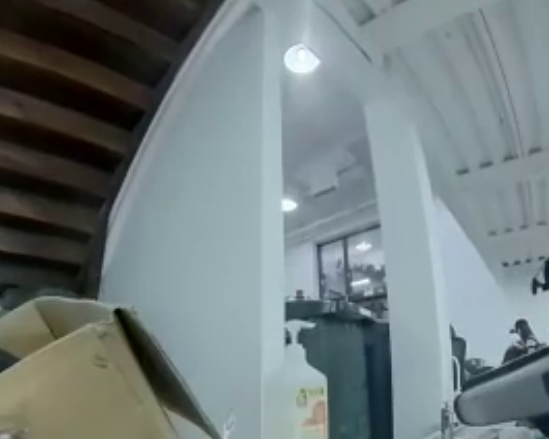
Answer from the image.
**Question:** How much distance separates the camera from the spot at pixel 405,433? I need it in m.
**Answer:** approx. 1.14 m

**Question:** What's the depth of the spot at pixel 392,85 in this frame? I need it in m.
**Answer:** approx. 1.89 m

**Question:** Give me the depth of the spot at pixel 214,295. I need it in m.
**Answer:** approx. 1.01 m

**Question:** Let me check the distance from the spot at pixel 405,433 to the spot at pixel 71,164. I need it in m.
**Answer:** approx. 2.34 m

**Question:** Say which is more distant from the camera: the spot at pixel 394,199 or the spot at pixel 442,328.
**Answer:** the spot at pixel 394,199

